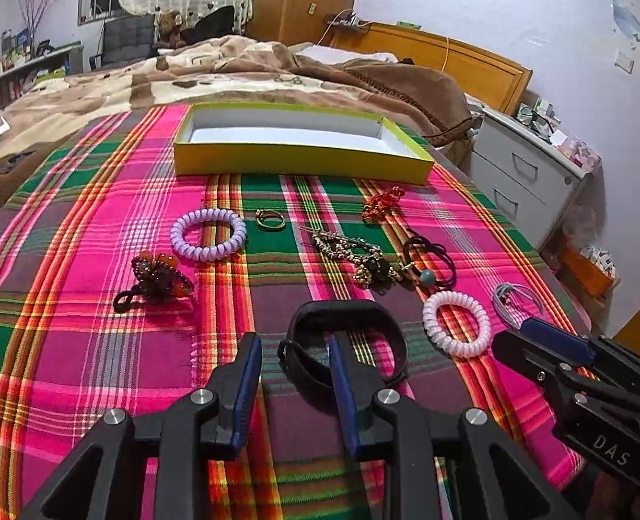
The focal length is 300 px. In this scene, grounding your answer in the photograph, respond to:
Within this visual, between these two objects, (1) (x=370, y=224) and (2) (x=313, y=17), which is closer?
(1) (x=370, y=224)

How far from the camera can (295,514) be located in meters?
0.088

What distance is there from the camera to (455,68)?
3.724 ft

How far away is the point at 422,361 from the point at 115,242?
220 millimetres

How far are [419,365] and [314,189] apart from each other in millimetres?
182

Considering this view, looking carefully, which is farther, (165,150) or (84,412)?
(165,150)

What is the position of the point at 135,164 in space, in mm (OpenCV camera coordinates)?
(-193, -102, 256)

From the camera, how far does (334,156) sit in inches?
11.03

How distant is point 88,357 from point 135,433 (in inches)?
3.49

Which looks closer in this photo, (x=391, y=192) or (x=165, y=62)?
(x=391, y=192)

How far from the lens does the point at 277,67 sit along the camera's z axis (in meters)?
1.132

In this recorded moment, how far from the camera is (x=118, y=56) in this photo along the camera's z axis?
4.887 feet

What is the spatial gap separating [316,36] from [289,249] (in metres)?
2.205

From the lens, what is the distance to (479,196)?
1.165 ft

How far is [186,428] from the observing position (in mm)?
61

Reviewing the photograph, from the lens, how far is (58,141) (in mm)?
378

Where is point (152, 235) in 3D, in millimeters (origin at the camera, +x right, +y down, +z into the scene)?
(-121, -18, 189)

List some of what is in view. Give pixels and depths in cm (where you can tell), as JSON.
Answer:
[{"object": "plaid cloth", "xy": [62, 265], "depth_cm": 14.9}, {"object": "black band", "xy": [349, 312]}]
